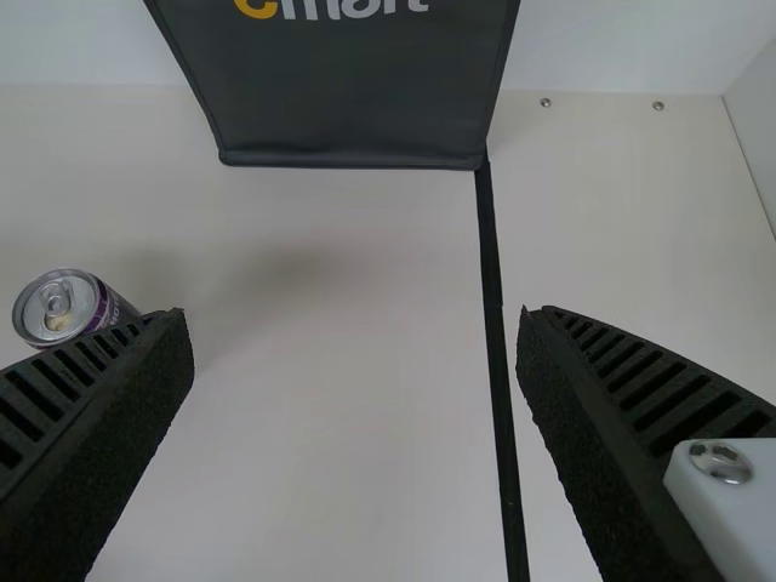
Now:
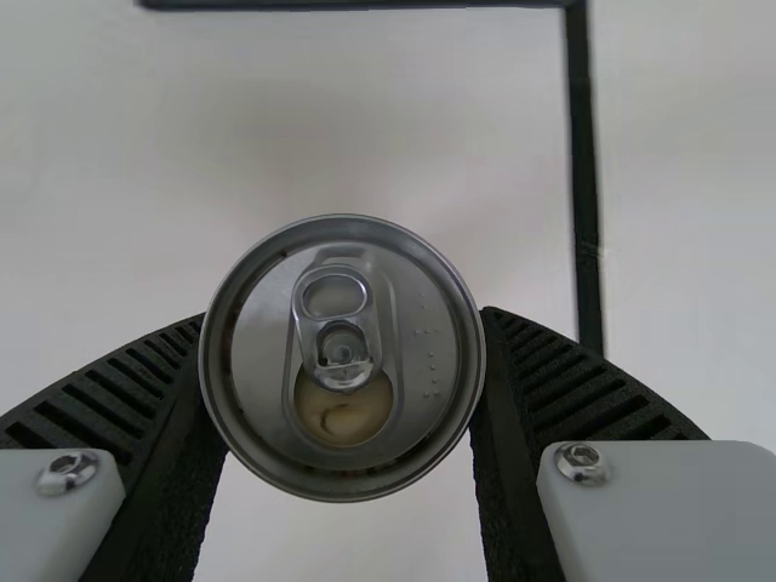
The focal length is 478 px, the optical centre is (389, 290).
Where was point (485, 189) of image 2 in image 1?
[423, 267]
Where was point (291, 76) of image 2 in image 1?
[304, 201]
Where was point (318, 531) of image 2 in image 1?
[299, 494]
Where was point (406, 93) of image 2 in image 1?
[375, 212]
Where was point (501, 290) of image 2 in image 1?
[434, 328]
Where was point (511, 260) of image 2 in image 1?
[440, 309]
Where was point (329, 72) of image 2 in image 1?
[328, 199]
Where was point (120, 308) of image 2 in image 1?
hidden
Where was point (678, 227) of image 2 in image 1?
[551, 291]
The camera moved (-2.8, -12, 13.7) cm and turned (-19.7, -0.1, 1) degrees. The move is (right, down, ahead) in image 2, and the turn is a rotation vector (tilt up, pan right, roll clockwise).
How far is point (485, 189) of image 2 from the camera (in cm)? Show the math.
Same point in image 1: (423, 267)
Lens distortion: small
Without the rotation = (423, 267) rotated by (19.7, 0.1, -1) degrees = (425, 92)
Disparity in y = 92 - 189 = -97 px
Pixels from centre = 92 - 290 = -198 px
Depth = (focal length * move down - pixels from centre * move ahead) / disparity = (478 * (-12) - (-198) * 13.7) / (-97) = (-5736 - (-2712.6)) / (-97) = -3023.4 / (-97) = 31.2 cm
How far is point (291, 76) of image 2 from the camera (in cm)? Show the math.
Same point in image 1: (304, 201)
Lens distortion: small
Without the rotation = (304, 201) rotated by (19.7, 0.1, -1) degrees = (290, 13)
Disparity in y = 13 - 76 = -63 px
Pixels from centre = 13 - 290 = -277 px
Depth = (focal length * move down - pixels from centre * move ahead) / disparity = (478 * (-12) - (-277) * 13.7) / (-63) = (-5736 - (-3794.9)) / (-63) = -1941.1 / (-63) = 30.8 cm
